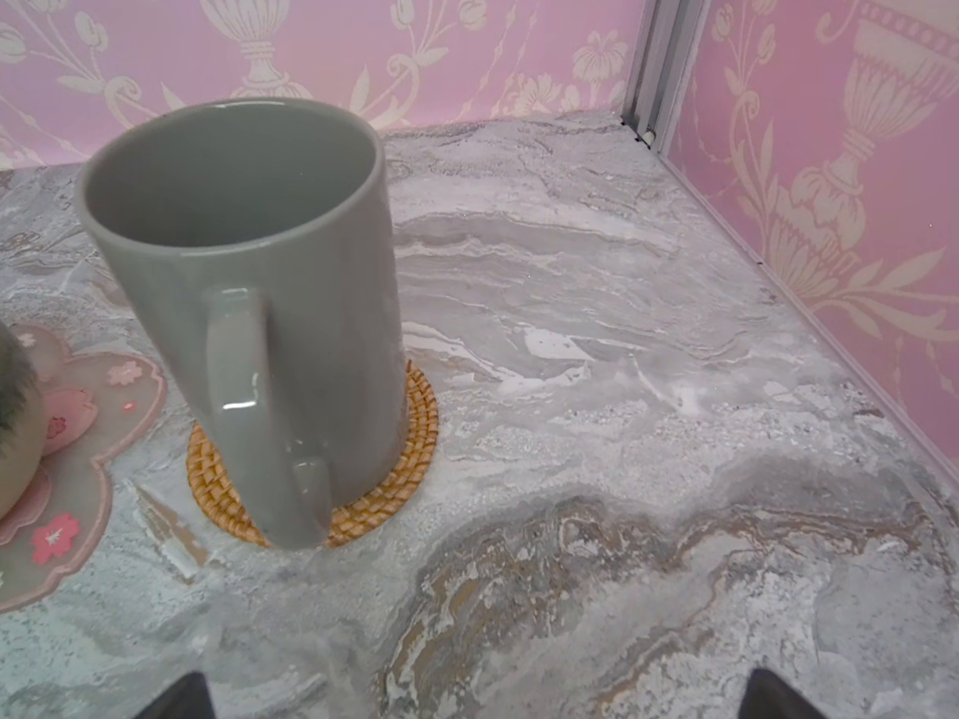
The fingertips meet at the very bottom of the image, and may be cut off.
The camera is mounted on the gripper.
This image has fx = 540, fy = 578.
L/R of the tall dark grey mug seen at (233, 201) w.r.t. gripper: left
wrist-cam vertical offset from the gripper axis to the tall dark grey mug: 6.1cm up
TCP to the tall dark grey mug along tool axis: 13.2cm
